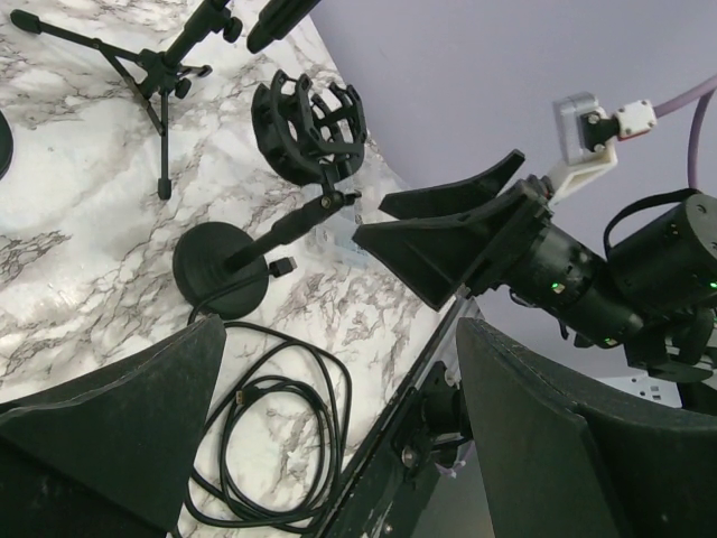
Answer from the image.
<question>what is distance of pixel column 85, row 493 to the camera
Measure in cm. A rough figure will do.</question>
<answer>roughly 7 cm</answer>
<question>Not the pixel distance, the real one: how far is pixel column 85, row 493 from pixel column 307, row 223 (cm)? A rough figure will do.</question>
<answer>roughly 31 cm</answer>
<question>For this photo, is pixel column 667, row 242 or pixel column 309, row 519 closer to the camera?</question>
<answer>pixel column 667, row 242</answer>
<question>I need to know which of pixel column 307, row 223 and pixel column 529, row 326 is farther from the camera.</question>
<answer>pixel column 529, row 326</answer>
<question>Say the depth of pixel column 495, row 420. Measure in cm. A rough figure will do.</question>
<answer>roughly 11 cm</answer>
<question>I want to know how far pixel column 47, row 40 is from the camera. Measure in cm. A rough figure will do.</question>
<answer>roughly 41 cm</answer>
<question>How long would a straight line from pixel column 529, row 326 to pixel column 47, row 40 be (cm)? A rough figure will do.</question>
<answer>roughly 86 cm</answer>
